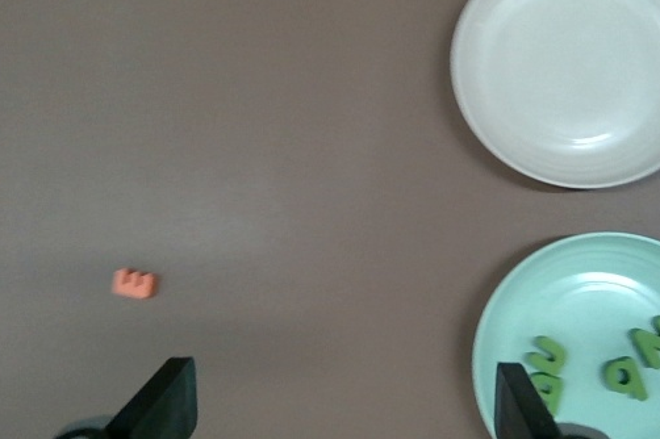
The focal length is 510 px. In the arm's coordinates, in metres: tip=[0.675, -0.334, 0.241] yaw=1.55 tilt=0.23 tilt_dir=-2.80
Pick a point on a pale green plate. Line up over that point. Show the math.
Pale green plate: at (610, 283)
Spot straight below the gripper: (394, 310)
Gap right in the picture: about 0.168 m
Gap up in the picture: about 0.018 m
Picture right, in the arm's axes = (cos(yaw), sin(yaw)) = (cos(1.55), sin(1.55)) = (0.021, 1.000)
Picture up, in the arm's axes = (-sin(yaw), cos(yaw)) = (-1.000, 0.021)
Move = gap right * picture right + gap up * picture up = 0.168 * (0.021, 1.000) + 0.018 * (-1.000, 0.021) = (-0.014, 0.168) m
Goal = tip + move = (0.675, -0.334) + (-0.014, 0.168) = (0.661, -0.166) m
Length of the move = sqrt((-0.014)^2 + 0.168^2) = 0.169 m
Already lined up (within 0.02 m)? 0.169 >= 0.02, so no
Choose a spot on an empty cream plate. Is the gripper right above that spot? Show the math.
Empty cream plate: at (587, 65)
Spot straight below the gripper: (394, 310)
Gap right in the picture: about 0.162 m
Gap up in the picture: about 0.192 m
Picture right, in the arm's axes = (cos(yaw), sin(yaw)) = (cos(1.55), sin(1.55)) = (0.021, 1.000)
Picture up, in the arm's axes = (-sin(yaw), cos(yaw)) = (-1.000, 0.021)
Move = gap right * picture right + gap up * picture up = 0.162 * (0.021, 1.000) + 0.192 * (-1.000, 0.021) = (-0.189, 0.166) m
Goal = tip + move = (0.675, -0.334) + (-0.189, 0.166) = (0.486, -0.168) m
Length of the move = sqrt((-0.189)^2 + 0.166^2) = 0.252 m
Lined up (within 0.02 m)? 0.252 >= 0.02, so no
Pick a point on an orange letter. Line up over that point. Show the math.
Orange letter: at (136, 283)
Spot straight below the gripper: (394, 310)
Gap right in the picture: about -0.218 m
Gap up in the picture: about 0.025 m
Picture right, in the arm's axes = (cos(yaw), sin(yaw)) = (cos(1.55), sin(1.55)) = (0.021, 1.000)
Picture up, in the arm's axes = (-sin(yaw), cos(yaw)) = (-1.000, 0.021)
Move = gap right * picture right + gap up * picture up = -0.218 * (0.021, 1.000) + 0.025 * (-1.000, 0.021) = (-0.030, -0.217) m
Goal = tip + move = (0.675, -0.334) + (-0.030, -0.217) = (0.645, -0.551) m
Length of the move = sqrt((-0.030)^2 + (-0.217)^2) = 0.219 m
Already lined up (within 0.02 m)? 0.219 >= 0.02, so no
